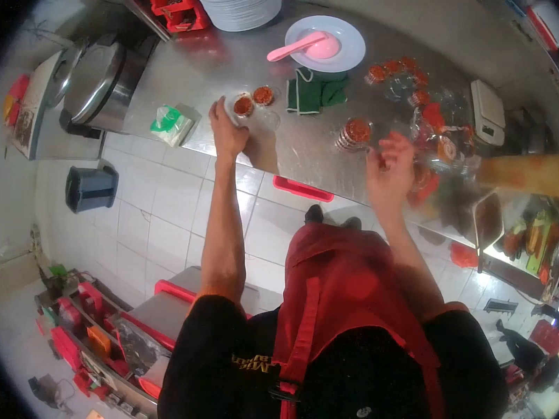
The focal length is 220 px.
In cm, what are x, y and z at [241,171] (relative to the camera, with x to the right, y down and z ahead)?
(-26.8, -26.4, 148.9)

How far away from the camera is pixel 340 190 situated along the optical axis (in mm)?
534

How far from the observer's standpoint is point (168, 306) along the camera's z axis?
2.895 ft

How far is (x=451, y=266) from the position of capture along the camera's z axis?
4.966ft

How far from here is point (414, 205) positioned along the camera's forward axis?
528mm

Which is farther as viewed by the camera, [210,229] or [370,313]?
[210,229]

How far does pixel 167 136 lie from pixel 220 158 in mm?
245

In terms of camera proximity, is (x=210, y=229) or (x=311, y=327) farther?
(x=210, y=229)

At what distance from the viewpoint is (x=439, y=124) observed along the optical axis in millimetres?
466

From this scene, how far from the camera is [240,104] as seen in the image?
1.686 feet

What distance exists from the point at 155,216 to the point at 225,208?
4.808ft

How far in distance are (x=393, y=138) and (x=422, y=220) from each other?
0.357 m

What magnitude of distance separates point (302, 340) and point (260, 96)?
0.533 m

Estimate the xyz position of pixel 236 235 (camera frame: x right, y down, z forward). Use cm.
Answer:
(-8.0, 4.8, 39.1)

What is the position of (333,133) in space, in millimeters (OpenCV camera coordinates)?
(138, -197, 521)

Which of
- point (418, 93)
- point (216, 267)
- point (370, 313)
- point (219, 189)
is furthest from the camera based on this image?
point (418, 93)

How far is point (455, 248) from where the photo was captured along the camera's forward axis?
106.0cm

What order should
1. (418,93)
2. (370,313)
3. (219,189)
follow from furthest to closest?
(418,93), (219,189), (370,313)

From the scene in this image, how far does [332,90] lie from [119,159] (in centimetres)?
181.9

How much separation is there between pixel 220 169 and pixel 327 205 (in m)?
1.090

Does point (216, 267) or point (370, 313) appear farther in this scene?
point (216, 267)

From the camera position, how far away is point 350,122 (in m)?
0.386

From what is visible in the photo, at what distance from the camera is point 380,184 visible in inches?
12.35
